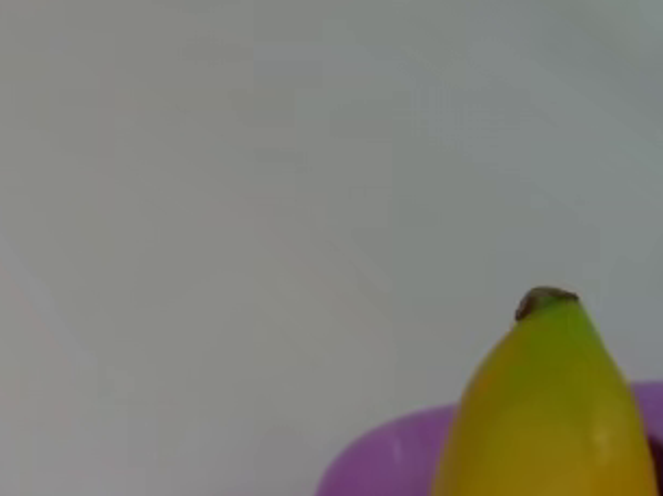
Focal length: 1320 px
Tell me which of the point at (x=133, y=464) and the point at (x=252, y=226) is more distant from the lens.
The point at (x=252, y=226).
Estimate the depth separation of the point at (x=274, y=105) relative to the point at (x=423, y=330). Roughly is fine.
2 in.
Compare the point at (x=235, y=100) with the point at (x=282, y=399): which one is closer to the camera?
The point at (x=282, y=399).
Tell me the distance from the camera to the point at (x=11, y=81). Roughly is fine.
15 in.
